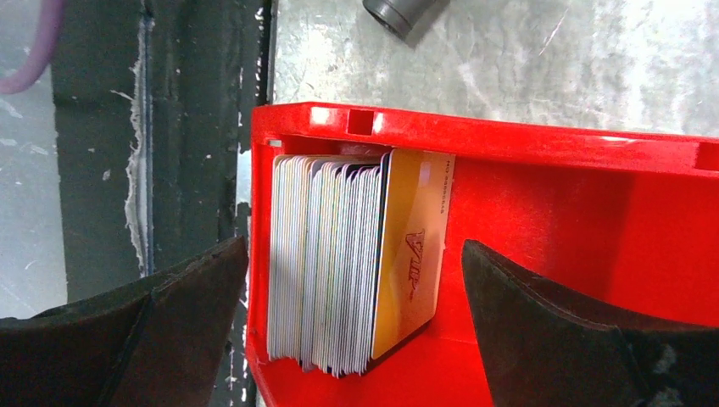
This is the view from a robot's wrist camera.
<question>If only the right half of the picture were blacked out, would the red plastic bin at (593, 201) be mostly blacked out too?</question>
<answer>yes</answer>
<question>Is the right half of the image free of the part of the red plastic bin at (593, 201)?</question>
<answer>no</answer>
